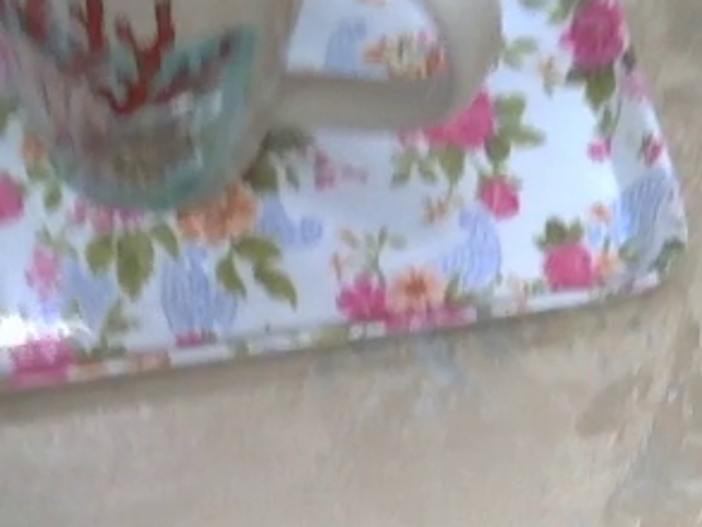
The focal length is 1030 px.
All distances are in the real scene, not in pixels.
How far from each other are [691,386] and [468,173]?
9.3 cm

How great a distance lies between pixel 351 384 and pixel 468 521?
0.169 ft

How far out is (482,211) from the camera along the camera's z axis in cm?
33.2

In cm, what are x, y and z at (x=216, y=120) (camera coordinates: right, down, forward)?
(-3.6, -3.6, 27.1)

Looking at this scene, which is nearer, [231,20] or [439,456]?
[231,20]

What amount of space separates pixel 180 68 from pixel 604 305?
0.156 meters

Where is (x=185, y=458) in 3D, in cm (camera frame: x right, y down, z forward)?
(-4.8, 5.6, 29.0)

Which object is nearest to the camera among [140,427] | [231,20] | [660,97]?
[231,20]

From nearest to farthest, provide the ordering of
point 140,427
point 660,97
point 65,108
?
1. point 65,108
2. point 140,427
3. point 660,97

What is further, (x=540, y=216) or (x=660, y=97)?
(x=660, y=97)

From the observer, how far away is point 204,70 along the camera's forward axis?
245 millimetres

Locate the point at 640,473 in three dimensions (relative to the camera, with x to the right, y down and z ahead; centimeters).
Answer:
(8.3, 6.1, 30.7)

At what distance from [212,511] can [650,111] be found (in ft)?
0.593

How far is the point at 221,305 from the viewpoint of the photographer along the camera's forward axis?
308mm

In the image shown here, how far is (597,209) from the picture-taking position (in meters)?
0.338

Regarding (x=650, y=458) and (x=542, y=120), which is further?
(x=542, y=120)

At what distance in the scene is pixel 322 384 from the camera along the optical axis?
1.000ft

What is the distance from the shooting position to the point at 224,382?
30.1 cm

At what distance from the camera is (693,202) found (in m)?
0.347

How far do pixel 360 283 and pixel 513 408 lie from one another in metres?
0.058

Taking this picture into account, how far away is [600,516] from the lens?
29.9 centimetres

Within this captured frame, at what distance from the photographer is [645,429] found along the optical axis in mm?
312

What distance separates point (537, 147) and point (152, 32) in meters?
0.156
